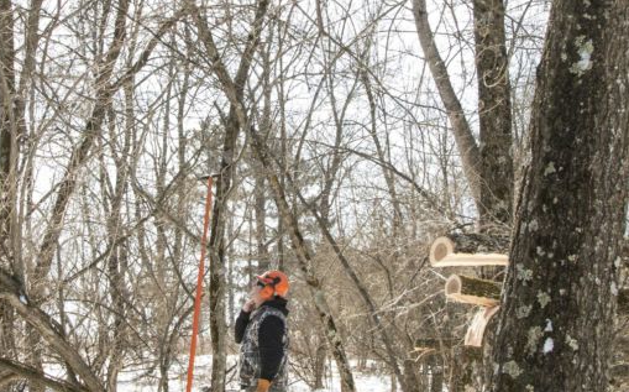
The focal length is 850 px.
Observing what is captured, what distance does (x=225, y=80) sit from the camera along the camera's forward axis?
446cm

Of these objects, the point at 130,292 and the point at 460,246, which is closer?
the point at 460,246

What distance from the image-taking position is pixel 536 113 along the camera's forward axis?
2934mm

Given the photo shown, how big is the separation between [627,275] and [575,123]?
334cm

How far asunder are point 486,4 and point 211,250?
2199 mm

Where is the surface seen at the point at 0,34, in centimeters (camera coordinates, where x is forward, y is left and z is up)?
(440, 163, 84)

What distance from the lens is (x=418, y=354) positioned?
346 inches

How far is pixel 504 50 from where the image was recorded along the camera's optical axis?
6619 mm

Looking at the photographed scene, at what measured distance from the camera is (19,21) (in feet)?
17.8

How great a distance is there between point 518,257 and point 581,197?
0.28m

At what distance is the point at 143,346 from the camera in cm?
685

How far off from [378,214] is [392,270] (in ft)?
2.99

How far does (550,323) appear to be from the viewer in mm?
2779

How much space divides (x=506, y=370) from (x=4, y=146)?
15.9 feet

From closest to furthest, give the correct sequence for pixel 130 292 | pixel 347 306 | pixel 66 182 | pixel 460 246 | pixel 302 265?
pixel 460 246 → pixel 302 265 → pixel 66 182 → pixel 130 292 → pixel 347 306

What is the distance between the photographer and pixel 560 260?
280 cm

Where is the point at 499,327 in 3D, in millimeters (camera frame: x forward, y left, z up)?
(2896, -624, -443)

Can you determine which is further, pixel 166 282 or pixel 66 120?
pixel 166 282

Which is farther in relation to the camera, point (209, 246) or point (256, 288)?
point (256, 288)

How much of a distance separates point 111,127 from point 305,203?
54.4 inches

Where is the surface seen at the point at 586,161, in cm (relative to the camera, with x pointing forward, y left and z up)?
(281, -87, 11)

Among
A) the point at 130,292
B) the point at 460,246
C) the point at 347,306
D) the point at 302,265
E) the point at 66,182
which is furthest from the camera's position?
the point at 347,306

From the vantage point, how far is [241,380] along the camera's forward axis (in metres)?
7.18
